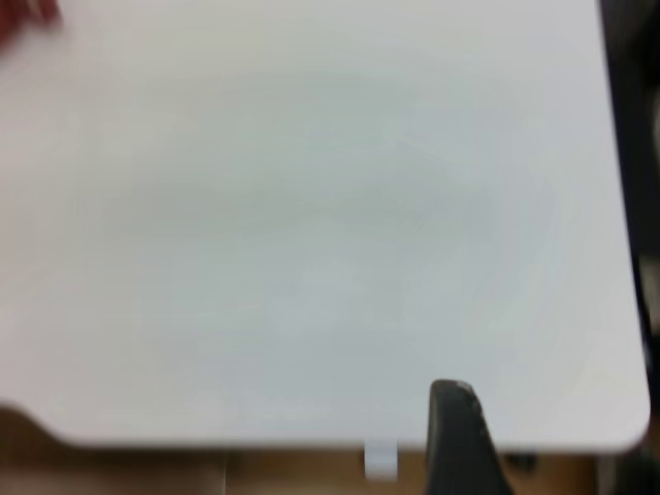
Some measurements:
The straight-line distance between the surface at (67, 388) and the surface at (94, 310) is 57 millimeters.
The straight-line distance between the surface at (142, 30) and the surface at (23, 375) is 289 millimeters.
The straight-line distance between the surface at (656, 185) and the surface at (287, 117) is 524 millimeters.
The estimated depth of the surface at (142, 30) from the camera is 524 millimeters.
